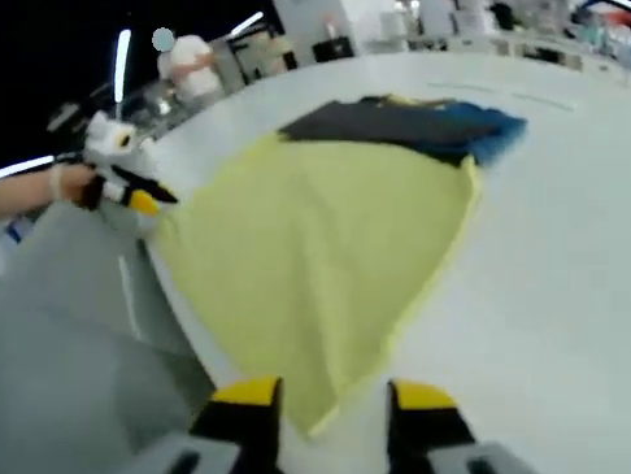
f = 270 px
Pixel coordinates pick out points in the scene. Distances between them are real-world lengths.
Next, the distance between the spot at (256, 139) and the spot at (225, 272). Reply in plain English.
The vector from the spot at (256, 139) to the spot at (225, 272) has a length of 0.332 m.
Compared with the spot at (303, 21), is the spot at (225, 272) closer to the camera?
yes
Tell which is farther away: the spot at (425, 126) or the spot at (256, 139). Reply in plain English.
As for the spot at (425, 126) and the spot at (256, 139), the farther away is the spot at (256, 139).
